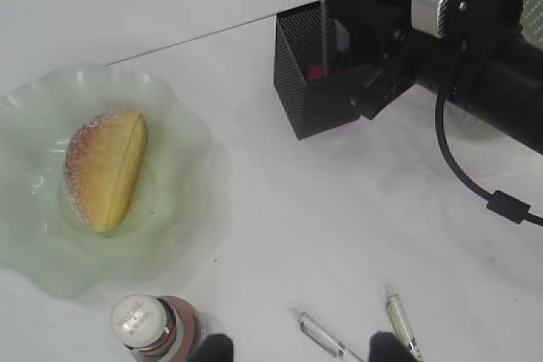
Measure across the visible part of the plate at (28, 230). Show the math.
True size ≈ 21.5 cm
Edges: (47, 290), (116, 67)
Size in pixels = √((116 − 47)² + (290 − 67)²) = 233 px
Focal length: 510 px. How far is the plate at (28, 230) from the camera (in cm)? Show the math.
Depth = focal length × true size ÷ size in pixels = 510 × 21.5 ÷ 233 = 47.1 cm
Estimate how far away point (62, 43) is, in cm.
55.5
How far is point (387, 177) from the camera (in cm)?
53.0
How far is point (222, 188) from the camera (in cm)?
51.9
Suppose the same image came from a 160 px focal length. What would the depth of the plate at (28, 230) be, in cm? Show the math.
Depth = focal length × true size ÷ size in pixels = 160 × 21.5 ÷ 233 = 14.8 cm
